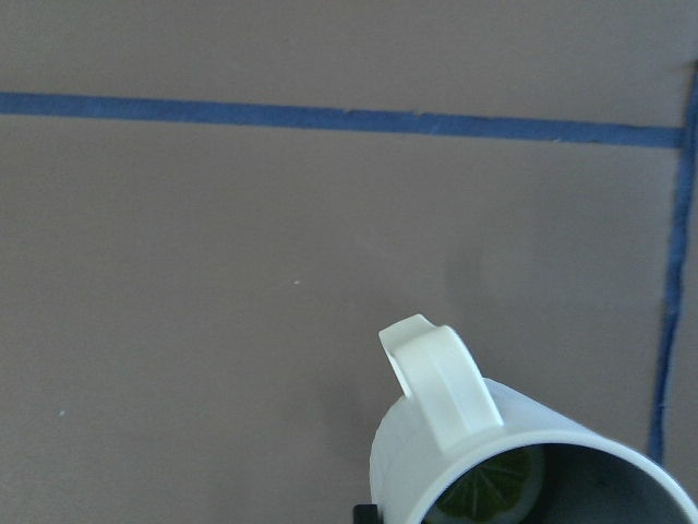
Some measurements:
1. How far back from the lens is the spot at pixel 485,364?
Approximately 24.8 cm.
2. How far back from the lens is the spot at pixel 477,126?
Approximately 24.0 cm.
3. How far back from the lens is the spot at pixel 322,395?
Approximately 24.6 cm.
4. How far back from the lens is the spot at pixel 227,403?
Approximately 24.5 cm.
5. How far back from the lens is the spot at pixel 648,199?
Approximately 24.6 cm.
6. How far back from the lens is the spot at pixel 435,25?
Approximately 23.5 cm.
